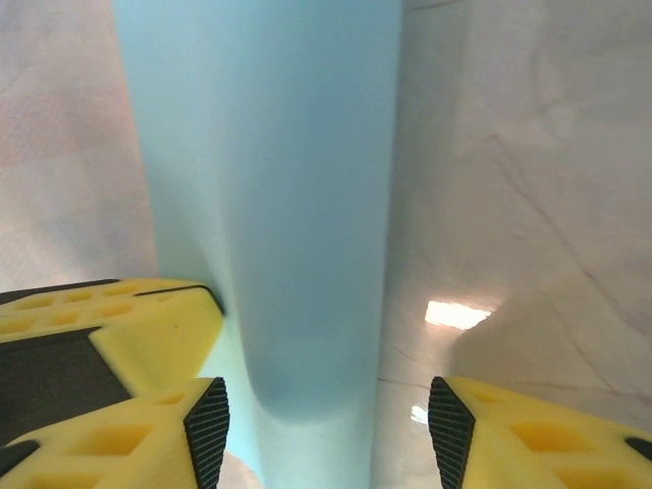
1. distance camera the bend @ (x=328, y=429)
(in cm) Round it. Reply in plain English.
The bend @ (x=328, y=429) sits 13 cm from the camera.
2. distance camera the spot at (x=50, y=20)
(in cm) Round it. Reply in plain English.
The spot at (x=50, y=20) sits 13 cm from the camera.
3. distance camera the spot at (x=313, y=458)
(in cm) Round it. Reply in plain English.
The spot at (x=313, y=458) sits 14 cm from the camera.
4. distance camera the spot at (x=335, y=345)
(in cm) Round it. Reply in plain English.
The spot at (x=335, y=345) sits 11 cm from the camera.
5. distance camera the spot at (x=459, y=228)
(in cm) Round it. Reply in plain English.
The spot at (x=459, y=228) sits 8 cm from the camera.
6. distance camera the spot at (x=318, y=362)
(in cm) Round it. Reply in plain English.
The spot at (x=318, y=362) sits 12 cm from the camera.
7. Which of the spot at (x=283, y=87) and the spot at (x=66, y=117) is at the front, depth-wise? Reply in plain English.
The nearer to the camera, of the spot at (x=283, y=87) and the spot at (x=66, y=117), is the spot at (x=283, y=87).
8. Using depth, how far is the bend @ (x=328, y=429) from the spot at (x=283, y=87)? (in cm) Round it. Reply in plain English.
The distance from the bend @ (x=328, y=429) to the spot at (x=283, y=87) is 10 cm.
